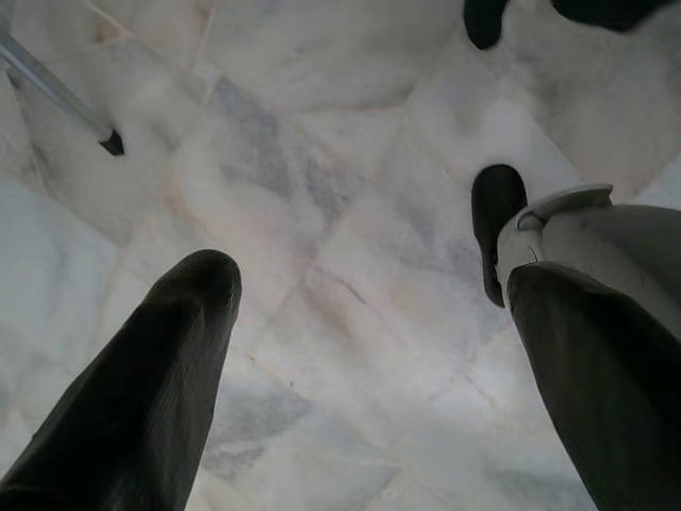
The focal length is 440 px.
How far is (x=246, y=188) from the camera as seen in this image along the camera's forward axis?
63.9cm

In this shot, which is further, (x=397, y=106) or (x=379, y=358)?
(x=379, y=358)

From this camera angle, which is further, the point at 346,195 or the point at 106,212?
the point at 106,212

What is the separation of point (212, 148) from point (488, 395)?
0.552 meters

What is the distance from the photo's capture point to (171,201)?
26.24 inches

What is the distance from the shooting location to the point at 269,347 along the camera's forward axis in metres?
0.691

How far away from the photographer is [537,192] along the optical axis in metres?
0.568

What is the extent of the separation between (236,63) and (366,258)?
331 mm

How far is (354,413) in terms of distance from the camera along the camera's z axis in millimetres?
688

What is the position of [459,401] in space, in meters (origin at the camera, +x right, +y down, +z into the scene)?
(0.172, 0.221, 0.652)

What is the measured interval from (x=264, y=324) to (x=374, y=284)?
0.189 m

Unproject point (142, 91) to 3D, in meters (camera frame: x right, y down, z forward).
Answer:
(-0.303, -0.246, 0.633)

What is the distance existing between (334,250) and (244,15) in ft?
1.142

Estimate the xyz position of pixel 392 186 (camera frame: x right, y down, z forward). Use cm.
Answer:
(6.5, -9.7, 60.1)

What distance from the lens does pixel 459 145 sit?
572 mm

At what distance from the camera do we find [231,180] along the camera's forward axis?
0.640 m

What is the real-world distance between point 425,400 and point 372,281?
0.670 feet

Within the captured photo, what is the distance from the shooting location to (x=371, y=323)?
650 mm

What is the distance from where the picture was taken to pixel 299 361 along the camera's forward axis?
0.686 meters

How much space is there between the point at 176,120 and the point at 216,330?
63.4 centimetres

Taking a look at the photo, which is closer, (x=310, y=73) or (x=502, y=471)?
(x=310, y=73)
